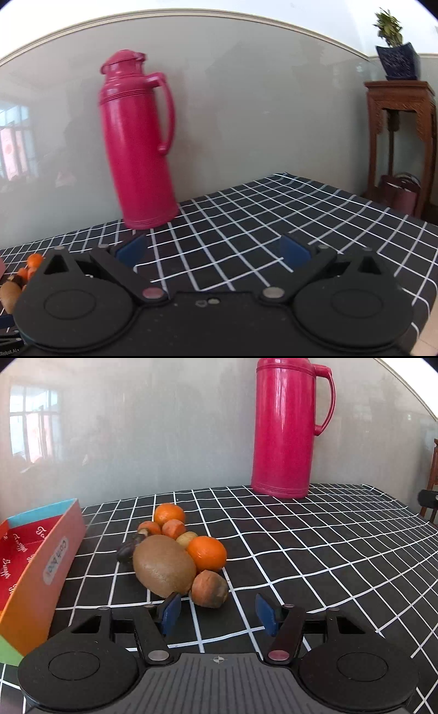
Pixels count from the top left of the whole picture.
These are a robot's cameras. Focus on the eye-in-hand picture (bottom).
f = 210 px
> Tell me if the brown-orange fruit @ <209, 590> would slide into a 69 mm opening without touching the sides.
yes
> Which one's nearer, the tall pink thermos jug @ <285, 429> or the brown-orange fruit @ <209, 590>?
Should be the brown-orange fruit.
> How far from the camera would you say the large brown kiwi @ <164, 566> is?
Close to 157 mm.
